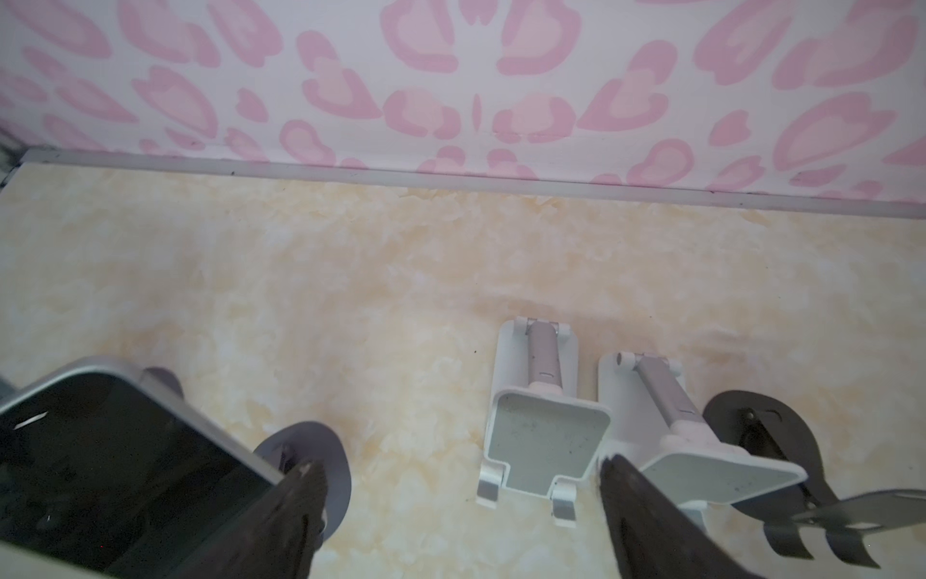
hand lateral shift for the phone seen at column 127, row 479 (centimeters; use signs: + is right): -13
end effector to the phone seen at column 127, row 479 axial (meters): 0.02
